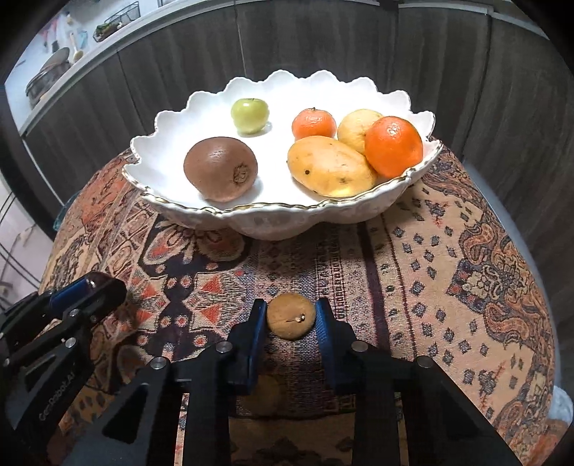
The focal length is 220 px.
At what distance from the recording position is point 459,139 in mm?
297

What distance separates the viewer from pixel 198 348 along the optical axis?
11.7 centimetres

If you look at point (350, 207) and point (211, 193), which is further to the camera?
point (211, 193)

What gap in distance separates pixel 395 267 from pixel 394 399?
0.102m

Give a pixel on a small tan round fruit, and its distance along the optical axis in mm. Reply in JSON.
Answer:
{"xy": [291, 320], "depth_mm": 110}

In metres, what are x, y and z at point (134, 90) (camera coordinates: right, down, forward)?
(-0.512, -0.513, 0.451)

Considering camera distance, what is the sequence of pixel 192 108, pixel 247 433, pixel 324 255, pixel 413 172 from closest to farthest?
pixel 247 433 → pixel 413 172 → pixel 324 255 → pixel 192 108

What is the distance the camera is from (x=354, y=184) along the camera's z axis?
0.145m

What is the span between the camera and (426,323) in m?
0.113

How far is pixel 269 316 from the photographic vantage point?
11.3 cm

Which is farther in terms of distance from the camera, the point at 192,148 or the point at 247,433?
the point at 192,148

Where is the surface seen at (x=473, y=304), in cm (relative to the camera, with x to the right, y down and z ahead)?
(12.9, 4.1, 11.3)

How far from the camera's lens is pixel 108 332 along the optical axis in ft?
0.388

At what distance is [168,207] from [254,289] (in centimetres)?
7.3

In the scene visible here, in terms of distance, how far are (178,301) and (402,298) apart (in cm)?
14.9

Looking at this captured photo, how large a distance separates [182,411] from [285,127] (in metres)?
0.298

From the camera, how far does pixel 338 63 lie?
469mm

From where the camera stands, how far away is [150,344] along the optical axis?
0.385 ft
